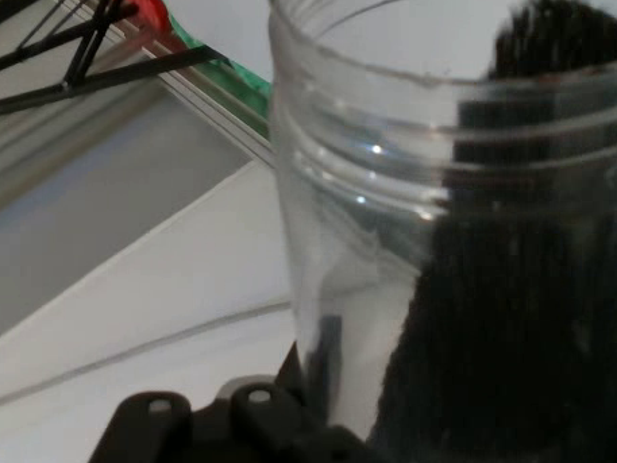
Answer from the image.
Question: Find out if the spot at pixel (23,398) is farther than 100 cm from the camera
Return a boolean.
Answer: False

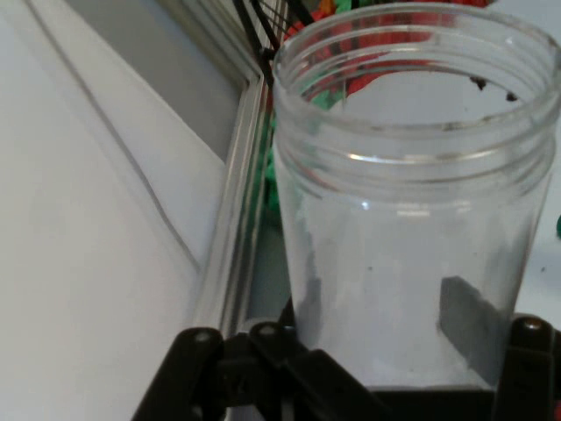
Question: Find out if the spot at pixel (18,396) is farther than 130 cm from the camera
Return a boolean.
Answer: False

